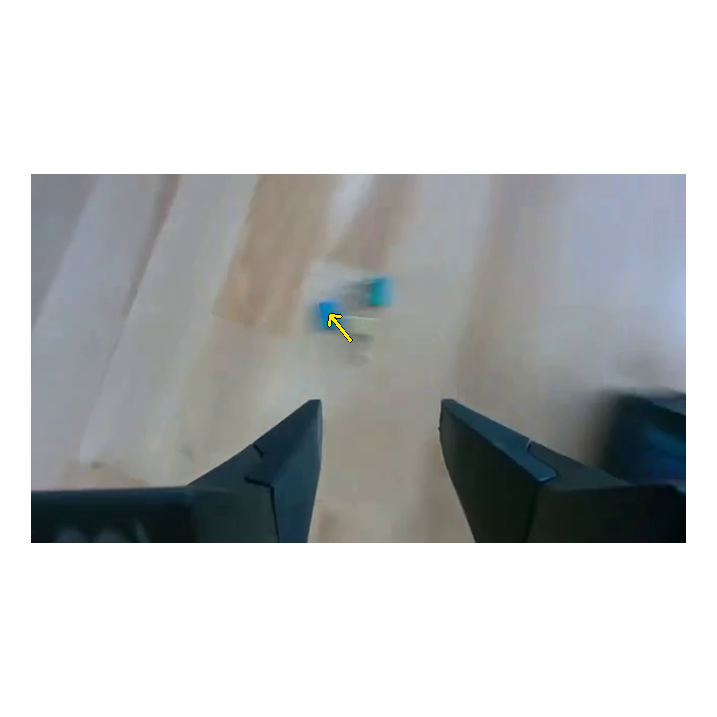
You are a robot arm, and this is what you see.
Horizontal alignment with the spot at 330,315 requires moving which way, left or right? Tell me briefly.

Left, no doubt.

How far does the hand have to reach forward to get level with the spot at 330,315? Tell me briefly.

Around 0.094 metres to go.

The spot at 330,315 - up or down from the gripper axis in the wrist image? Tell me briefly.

Move up in the image.

